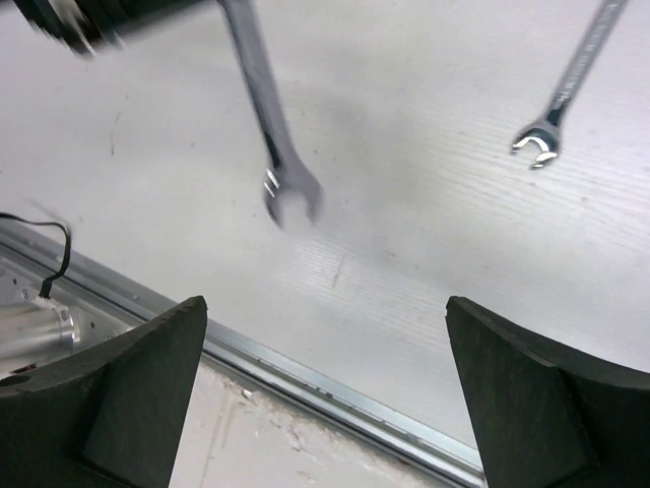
Camera distance of the point at (555, 470)? -> Maybe 7.8 cm.
The point at (39, 278) closer than the point at (473, 307)? -> no
I need the actual distance from the point at (479, 288) to the point at (555, 470), not the on-screen one. -> I'd say 22.4 cm.
Quick one: depth of the point at (13, 303)? -> About 39.5 cm.
Could you tell me how far apart the point at (473, 307) and the point at (498, 272) really are? -> Around 17.7 cm.
Which is closest to the camera between the point at (136, 154) and the point at (498, 272)? -> It looks like the point at (498, 272) is nearer.
quick q: the point at (479, 288) under 70 cm from the cam? -> yes
Estimate how far the point at (39, 278) lies from the point at (136, 154) in the physical scene. -> They're about 18.1 cm apart.
